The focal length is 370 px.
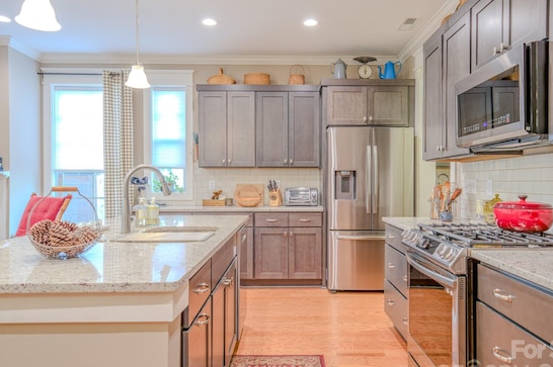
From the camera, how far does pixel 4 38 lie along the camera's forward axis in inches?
164

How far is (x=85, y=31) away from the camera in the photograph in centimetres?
398

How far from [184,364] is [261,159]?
3372 millimetres

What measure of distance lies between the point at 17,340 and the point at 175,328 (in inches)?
17.7

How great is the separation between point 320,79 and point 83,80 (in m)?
2.99

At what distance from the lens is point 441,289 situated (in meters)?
1.75

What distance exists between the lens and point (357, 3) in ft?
10.7

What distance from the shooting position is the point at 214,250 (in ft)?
5.43

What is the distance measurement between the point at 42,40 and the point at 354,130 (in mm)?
3650

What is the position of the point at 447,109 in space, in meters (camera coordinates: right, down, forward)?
(1.21, -0.52, 2.55)

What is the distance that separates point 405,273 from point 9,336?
218 centimetres

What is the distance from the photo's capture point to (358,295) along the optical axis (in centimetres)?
389

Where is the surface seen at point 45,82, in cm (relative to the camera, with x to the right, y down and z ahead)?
(-289, -127, 474)

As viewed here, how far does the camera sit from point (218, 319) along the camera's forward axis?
1868mm

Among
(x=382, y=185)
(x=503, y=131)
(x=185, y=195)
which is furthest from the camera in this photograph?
(x=185, y=195)

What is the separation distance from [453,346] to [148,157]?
4096mm

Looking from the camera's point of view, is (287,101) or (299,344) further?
(287,101)

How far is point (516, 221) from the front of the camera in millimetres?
1888

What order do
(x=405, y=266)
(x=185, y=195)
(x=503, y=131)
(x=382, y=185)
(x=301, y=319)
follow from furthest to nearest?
(x=185, y=195), (x=382, y=185), (x=301, y=319), (x=405, y=266), (x=503, y=131)

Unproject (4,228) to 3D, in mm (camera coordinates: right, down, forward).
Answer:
(-3033, 509, 4240)

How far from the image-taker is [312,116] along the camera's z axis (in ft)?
14.6

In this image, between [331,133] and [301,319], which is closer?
[301,319]

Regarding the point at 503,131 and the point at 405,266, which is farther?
the point at 405,266
